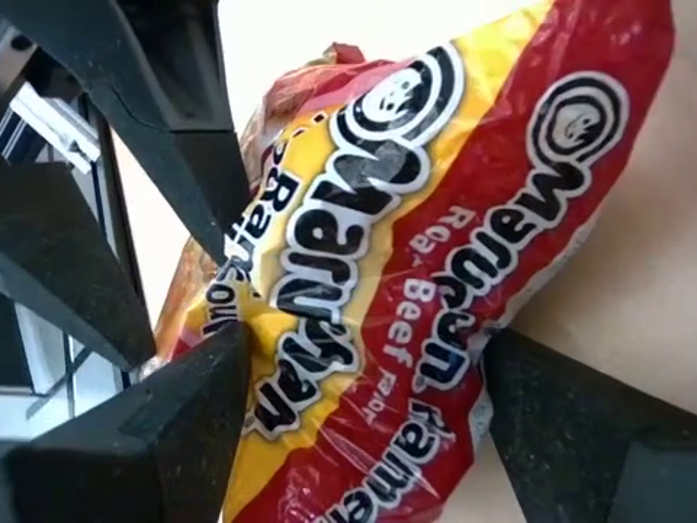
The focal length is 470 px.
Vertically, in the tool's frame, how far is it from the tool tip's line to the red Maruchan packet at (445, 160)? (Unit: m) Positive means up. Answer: 0.045
